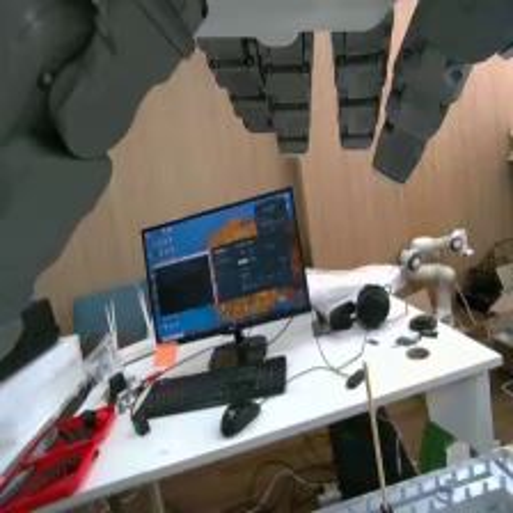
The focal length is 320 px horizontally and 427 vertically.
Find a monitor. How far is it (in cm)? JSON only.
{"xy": [234, 269], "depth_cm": 107.9}
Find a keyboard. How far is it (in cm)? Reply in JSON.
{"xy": [168, 397], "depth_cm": 93.8}
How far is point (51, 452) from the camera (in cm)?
80.3
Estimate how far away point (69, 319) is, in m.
2.71
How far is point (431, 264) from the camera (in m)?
2.64
